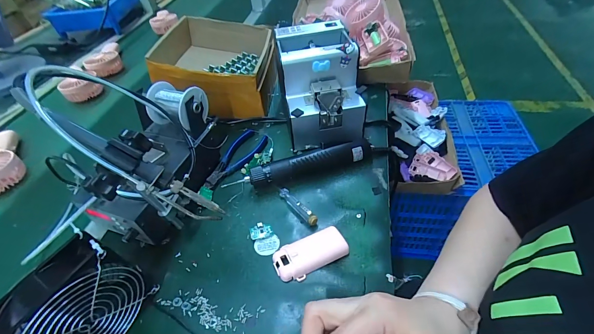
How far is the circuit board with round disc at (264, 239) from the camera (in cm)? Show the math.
Endpoints: (254, 226), (272, 254)
Actual size ≈ 4.6 cm
Size in the image = √((272 - 254)² + (254 - 226)²) = 33 px
Focal length ≈ 280 px
Distance = focal length · actual size / size in the image = 280 · 4.6 / 33 = 39.0 cm
